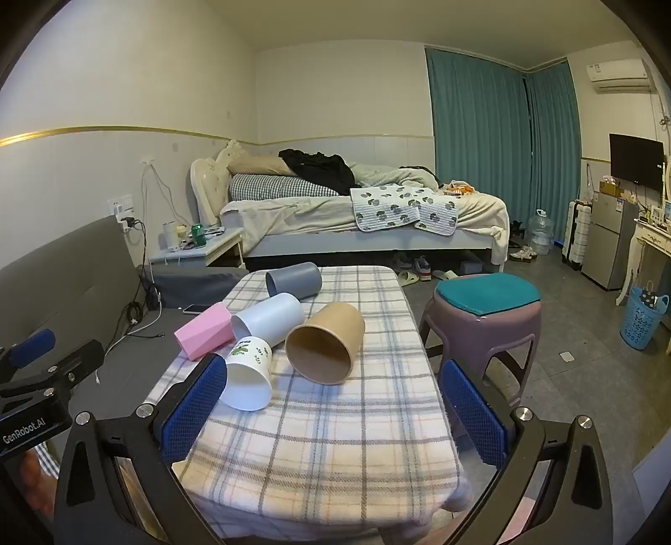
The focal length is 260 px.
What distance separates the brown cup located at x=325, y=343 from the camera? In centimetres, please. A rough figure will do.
38 centimetres.
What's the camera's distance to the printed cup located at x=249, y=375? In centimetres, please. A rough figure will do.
26 centimetres.
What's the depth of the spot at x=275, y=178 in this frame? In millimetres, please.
1734 millimetres.
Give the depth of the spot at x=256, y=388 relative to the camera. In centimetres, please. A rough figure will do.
27 centimetres.
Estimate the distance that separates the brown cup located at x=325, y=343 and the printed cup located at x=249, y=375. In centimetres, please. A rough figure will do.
14 centimetres.
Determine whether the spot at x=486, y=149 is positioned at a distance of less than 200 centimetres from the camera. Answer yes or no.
No.
